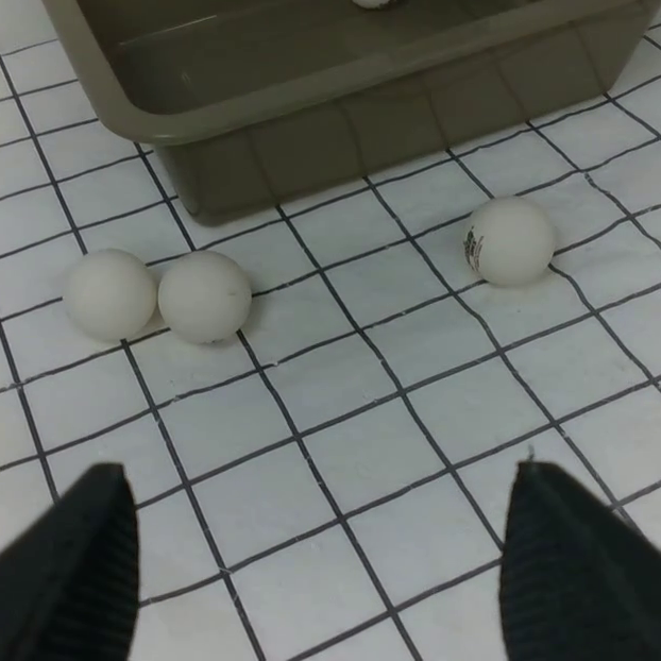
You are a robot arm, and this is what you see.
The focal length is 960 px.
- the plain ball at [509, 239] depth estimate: 42.0 cm
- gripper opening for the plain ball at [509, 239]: 3.9 cm
